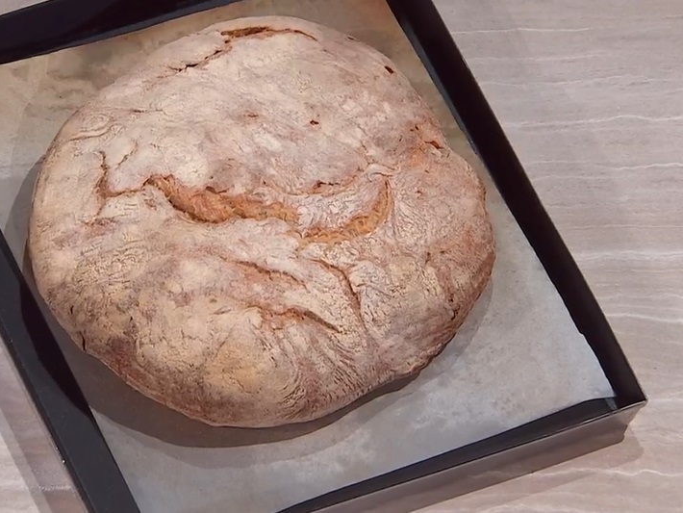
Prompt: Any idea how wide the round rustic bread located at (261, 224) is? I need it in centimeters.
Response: I'd put it at 28.0 cm.

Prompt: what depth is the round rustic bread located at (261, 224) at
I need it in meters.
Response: 0.916 m or so.

